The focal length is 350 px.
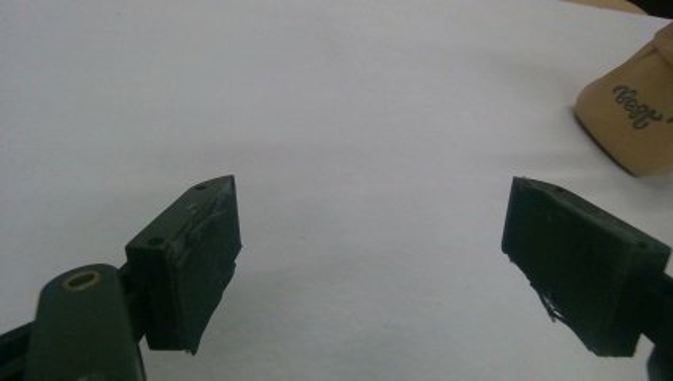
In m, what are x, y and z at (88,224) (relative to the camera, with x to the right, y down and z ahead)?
(-0.086, 0.012, 0.118)

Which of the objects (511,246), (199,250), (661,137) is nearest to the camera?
(199,250)

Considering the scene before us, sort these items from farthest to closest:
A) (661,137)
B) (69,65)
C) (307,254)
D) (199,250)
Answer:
(661,137)
(69,65)
(307,254)
(199,250)

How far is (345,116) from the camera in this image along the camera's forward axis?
0.189 metres

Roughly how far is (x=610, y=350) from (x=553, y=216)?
29 mm

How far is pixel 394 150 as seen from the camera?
18.3 centimetres

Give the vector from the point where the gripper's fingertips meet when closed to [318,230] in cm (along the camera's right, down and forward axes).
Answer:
(-1.7, 1.5, 3.0)

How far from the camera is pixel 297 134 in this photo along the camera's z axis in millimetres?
171

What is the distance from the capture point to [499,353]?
0.131 m

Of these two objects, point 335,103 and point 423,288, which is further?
point 335,103

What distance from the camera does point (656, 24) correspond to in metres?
0.458

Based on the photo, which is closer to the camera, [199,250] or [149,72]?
[199,250]

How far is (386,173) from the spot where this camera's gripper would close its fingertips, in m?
0.062

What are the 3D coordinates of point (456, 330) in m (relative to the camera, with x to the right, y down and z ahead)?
(0.046, 0.054, 0.132)

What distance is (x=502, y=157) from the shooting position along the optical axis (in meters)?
0.204

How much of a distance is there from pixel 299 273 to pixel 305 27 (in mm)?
176

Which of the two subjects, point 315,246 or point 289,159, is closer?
point 315,246

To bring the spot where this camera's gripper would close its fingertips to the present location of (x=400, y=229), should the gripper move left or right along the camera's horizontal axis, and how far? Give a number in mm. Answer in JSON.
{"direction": "right", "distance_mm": 19}

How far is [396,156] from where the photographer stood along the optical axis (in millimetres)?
181

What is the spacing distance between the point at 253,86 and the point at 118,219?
0.096 metres

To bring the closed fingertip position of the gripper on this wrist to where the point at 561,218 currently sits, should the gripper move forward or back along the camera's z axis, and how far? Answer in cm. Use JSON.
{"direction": "back", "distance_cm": 3.3}

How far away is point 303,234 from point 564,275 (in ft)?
0.294

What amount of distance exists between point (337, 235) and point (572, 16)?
0.431 meters

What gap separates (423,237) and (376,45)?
0.503ft

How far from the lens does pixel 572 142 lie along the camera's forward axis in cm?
23.5

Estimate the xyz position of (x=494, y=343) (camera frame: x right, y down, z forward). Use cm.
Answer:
(6.1, 5.9, 13.3)

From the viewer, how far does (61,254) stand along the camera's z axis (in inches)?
4.35
